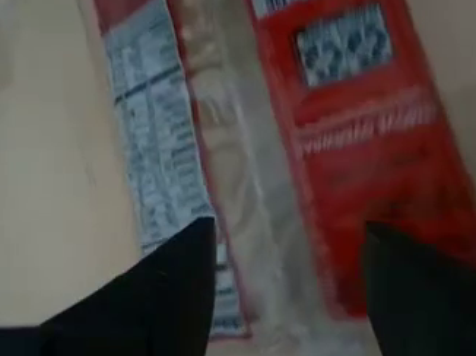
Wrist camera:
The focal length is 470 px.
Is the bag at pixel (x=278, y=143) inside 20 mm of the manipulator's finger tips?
No.
